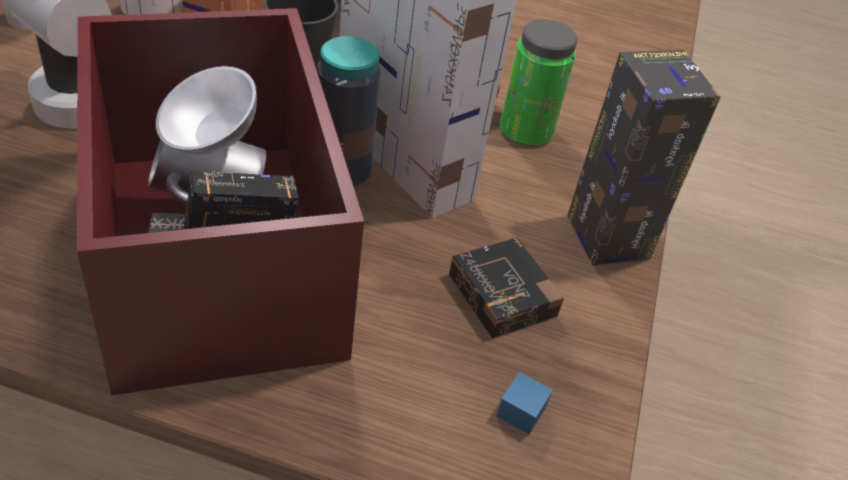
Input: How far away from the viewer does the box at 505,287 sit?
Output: roughly 80.6 cm
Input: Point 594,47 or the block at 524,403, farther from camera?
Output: point 594,47
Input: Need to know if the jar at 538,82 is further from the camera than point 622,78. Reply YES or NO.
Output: YES
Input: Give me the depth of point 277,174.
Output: roughly 91.7 cm
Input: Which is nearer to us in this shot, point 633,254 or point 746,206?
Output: point 633,254
